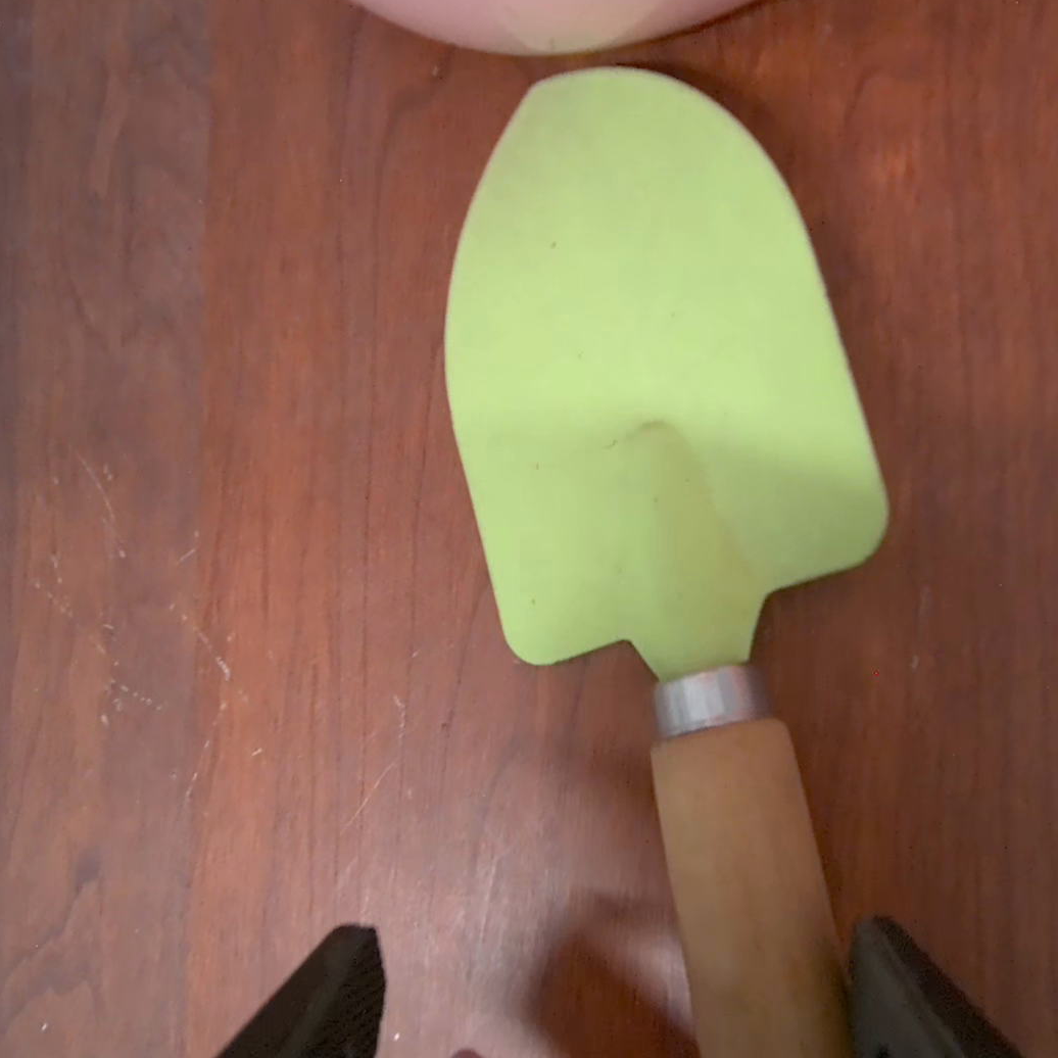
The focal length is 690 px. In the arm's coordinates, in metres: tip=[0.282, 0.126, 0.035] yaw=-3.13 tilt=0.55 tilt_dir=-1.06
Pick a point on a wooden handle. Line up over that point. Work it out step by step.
Wooden handle: pixel (753, 906)
Spot straight below the gripper: (671, 883)
Offset right in the image ~ 0.017 m
Offset up in the image ~ 0.011 m, ignoring height (the point only appears below the landing spot because of the viewpoint)
Image right, in the arm's axes = (cos(yaw), sin(yaw)) = (cos(-3.13), sin(-3.13)) = (-1.000, -0.012)
Image up, in the arm's axes = (-sin(yaw), cos(yaw)) = (0.012, -1.000)
Move = offset right * image right + offset up * image up = 0.017 * (-1.000, -0.012) + 0.011 * (0.012, -1.000) = (-0.017, -0.011) m
Target = tip + move = (0.282, 0.126) + (-0.017, -0.011) = (0.265, 0.115) m
Length of the move = sqrt((-0.017)**2 + (-0.011)**2) = 0.02025 m
Lined up to begin with (within 0.02 m)? 0.02025 >= 0.02, so no
